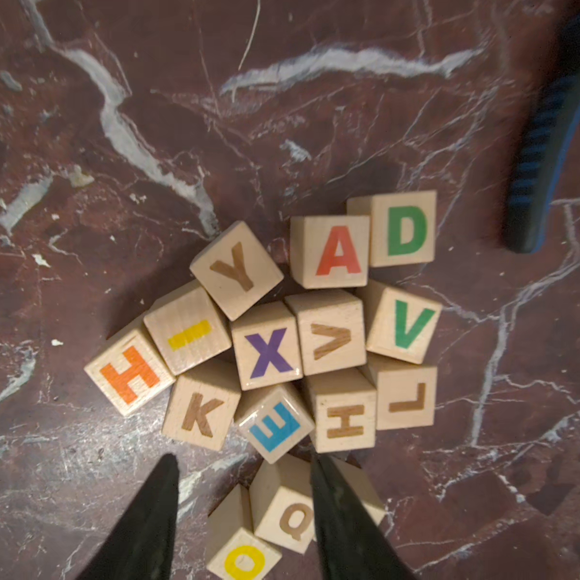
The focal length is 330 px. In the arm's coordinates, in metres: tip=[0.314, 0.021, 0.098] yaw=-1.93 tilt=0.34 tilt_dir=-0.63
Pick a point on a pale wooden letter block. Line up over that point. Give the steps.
Pale wooden letter block: pixel (205, 393)
Going straight down, the gripper lands at: (234, 381)
Offset right in the picture ≈ -0.013 m
Offset up in the picture ≈ -0.004 m
Picture right, in the arm's axes = (cos(yaw), sin(yaw)) = (cos(-1.93), sin(-1.93)) = (-0.352, -0.936)
Picture up, in the arm's axes = (-sin(yaw), cos(yaw)) = (0.936, -0.352)
Move = offset right × picture right + offset up × picture up = -0.013 × (-0.352, -0.936) + (-0.004) × (0.936, -0.352) = (0.001, 0.014) m
New position = tip + move = (0.314, 0.021) + (0.001, 0.014) = (0.315, 0.035) m
Length of the move = √(0.001² + 0.014²) = 0.014 m
Lined up already (within 0.02 m)? 0.014 < 0.02, so yes
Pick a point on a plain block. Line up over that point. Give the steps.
Plain block: pixel (237, 270)
Going straight down, the gripper lands at: (234, 381)
Offset right in the picture ≈ 0.001 m
Offset up in the picture ≈ 0.049 m
Picture right, in the arm's axes = (cos(yaw), sin(yaw)) = (cos(-1.93), sin(-1.93)) = (-0.352, -0.936)
Picture up, in the arm's axes = (-sin(yaw), cos(yaw)) = (0.936, -0.352)
Move = offset right × picture right + offset up × picture up = 0.001 × (-0.352, -0.936) + 0.049 × (0.936, -0.352) = (0.046, -0.018) m
New position = tip + move = (0.314, 0.021) + (0.046, -0.018) = (0.360, 0.003) m
Length of the move = √(0.046² + (-0.018)²) = 0.049 m
Lined up already (within 0.02 m)? 0.049 ≥ 0.02, so no
